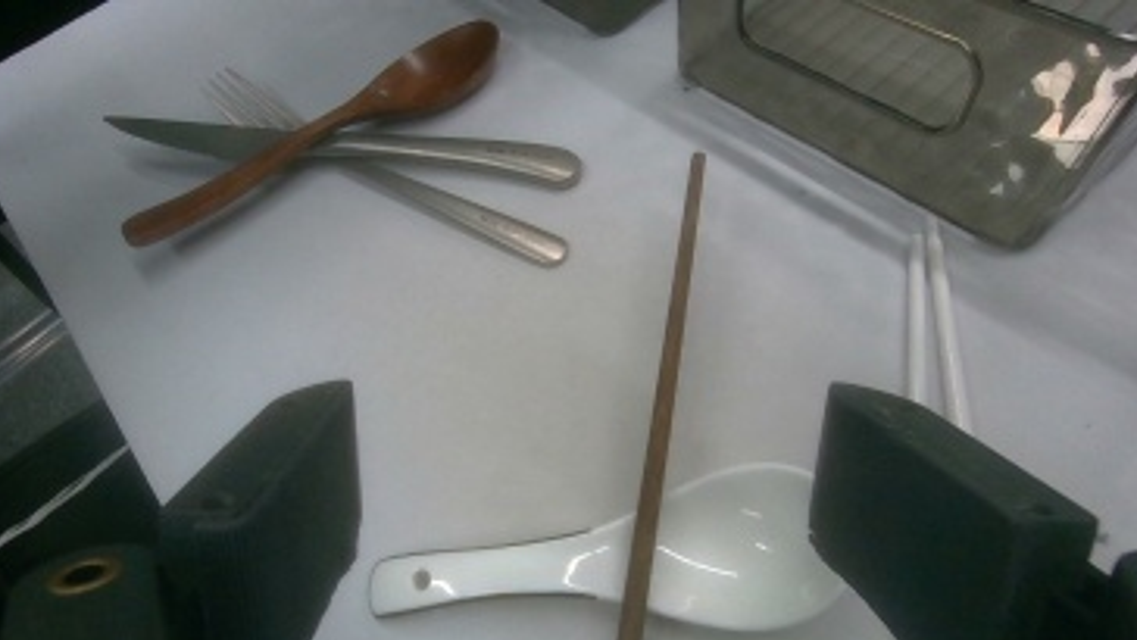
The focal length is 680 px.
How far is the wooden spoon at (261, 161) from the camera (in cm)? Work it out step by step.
Actual span ≈ 17.7 cm
Opposite edges: (123, 231), (494, 46)
Span in the image = √((494 - 123)² + (231 - 46)²) = 415 px
Distance from the camera = focal length × actual span / span in the image = 680 × 17.7 / 415 = 29.0 cm
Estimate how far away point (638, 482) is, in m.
0.21
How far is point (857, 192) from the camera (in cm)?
24.0
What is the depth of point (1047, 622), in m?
0.07
